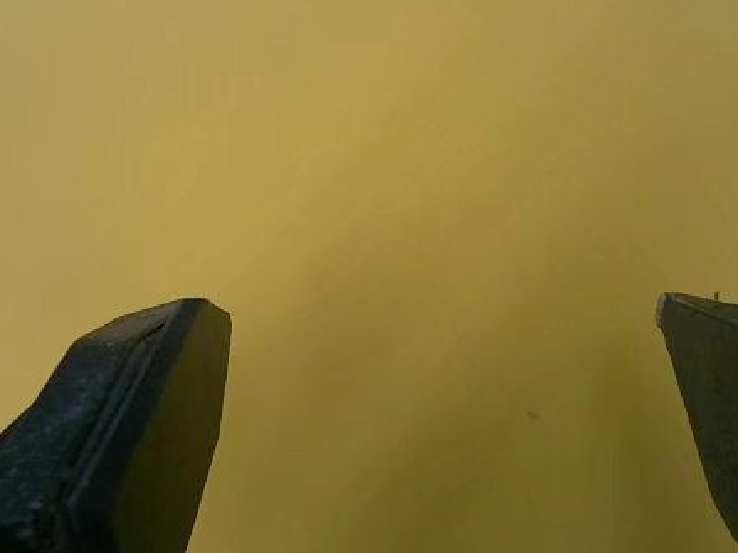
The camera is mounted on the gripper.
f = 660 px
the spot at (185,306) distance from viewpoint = 85 millimeters.
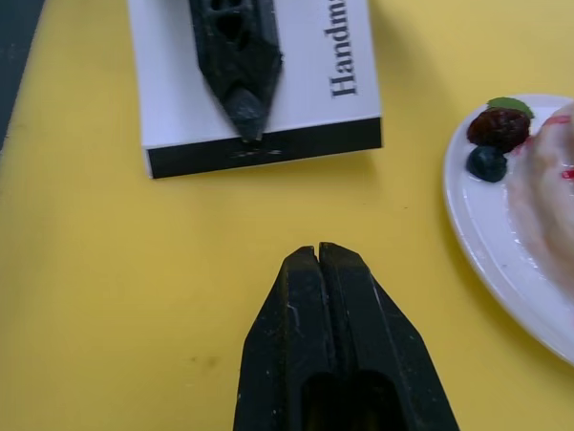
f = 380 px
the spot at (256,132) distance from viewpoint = 122 millimeters.
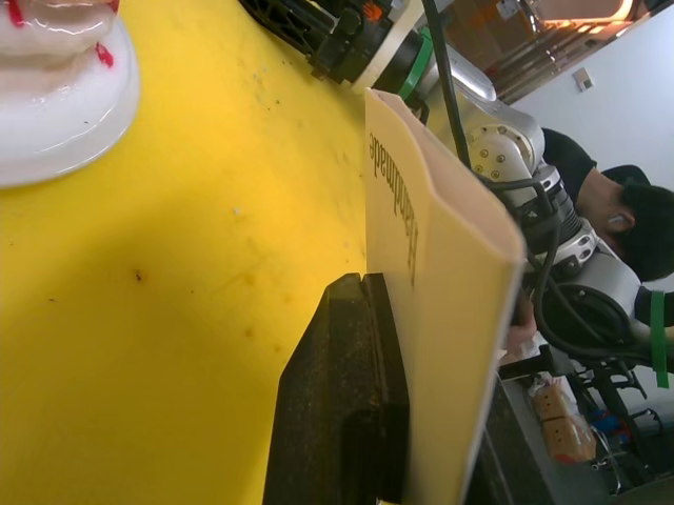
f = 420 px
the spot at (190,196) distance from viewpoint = 147 millimeters.
